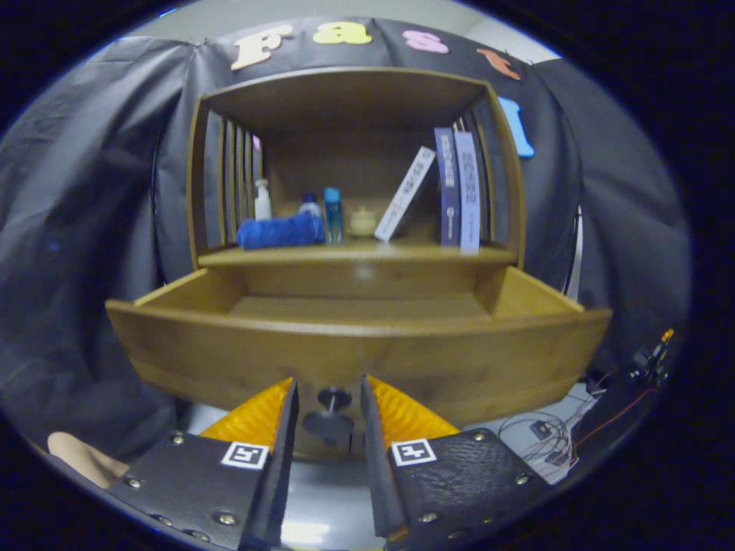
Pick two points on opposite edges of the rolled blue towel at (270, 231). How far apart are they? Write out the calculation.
True size: about 16.5 cm
Opposite edges: (237, 234), (323, 227)
Size in pixels = sqrt((323 - 237)^2 + (234 - 227)^2) = 86 px
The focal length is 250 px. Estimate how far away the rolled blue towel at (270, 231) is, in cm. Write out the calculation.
Depth = focal length * true size / size in pixels = 250 * 16.5 / 86 = 48.0 cm
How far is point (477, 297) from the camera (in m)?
0.421
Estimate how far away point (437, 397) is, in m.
0.159
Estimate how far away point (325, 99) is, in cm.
39.2
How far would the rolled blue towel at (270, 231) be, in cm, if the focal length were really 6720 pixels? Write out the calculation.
Depth = focal length * true size / size in pixels = 6720 * 16.5 / 86 = 1289.3 cm
